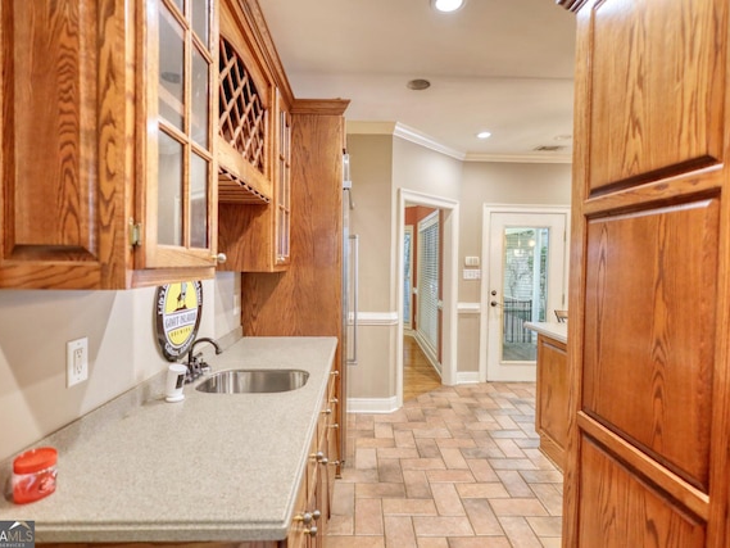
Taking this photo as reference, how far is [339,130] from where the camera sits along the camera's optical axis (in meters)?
2.61

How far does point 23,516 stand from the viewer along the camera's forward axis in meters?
0.81

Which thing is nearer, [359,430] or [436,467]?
[436,467]

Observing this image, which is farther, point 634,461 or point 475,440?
point 475,440

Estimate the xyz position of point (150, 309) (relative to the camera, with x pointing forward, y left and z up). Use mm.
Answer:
(1534, 831, -139)

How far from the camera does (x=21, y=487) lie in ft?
2.74

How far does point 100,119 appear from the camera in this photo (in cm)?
80

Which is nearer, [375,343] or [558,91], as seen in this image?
[558,91]

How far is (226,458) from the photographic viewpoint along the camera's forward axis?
3.42ft

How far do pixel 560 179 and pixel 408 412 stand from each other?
3301 mm

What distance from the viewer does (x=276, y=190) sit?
2189 millimetres

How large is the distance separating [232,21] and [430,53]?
138 centimetres

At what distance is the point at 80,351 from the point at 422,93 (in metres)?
2.80

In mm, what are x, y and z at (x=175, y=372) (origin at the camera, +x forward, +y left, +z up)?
(1465, 703, -366)

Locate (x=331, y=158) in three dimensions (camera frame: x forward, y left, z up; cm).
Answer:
(262, 22, 76)

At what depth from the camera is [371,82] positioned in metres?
2.87

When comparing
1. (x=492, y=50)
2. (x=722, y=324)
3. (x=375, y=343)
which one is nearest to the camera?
(x=722, y=324)

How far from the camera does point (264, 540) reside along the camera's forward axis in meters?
0.82

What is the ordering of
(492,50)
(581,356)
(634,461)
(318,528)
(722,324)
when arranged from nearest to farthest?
(722,324) → (634,461) → (581,356) → (318,528) → (492,50)

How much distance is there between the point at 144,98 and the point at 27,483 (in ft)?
2.79

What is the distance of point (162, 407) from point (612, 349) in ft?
4.83

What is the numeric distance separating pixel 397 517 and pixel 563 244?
3791 mm

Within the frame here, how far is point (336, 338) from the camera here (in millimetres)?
2636
